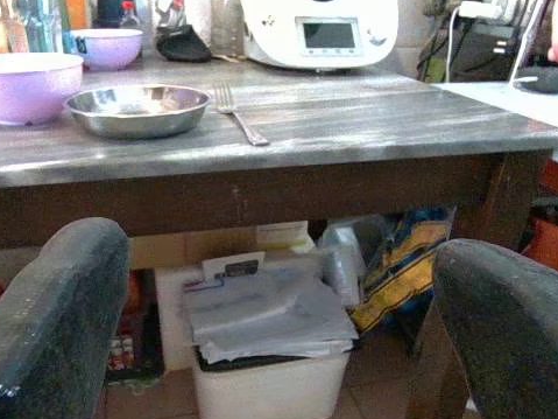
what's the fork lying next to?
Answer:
a shallow metal bowl
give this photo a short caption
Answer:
a robot gripper facing a busy kitchen table.
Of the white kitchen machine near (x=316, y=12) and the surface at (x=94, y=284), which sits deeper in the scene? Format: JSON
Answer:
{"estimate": "white kitchen machine near (x=316, y=12)"}
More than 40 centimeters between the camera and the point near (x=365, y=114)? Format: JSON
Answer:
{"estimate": true}
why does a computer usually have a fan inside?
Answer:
it moves air over the hot parts so they don't overheat.
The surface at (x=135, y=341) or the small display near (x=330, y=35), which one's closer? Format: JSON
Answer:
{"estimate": "small display near (x=330, y=35)"}
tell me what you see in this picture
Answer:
a cluttered kitchen table with purple bowls, a metal dish, a fork and a white appliance on top, and a white container full of papers or bags underneath, with two dark gripper fingers in front.
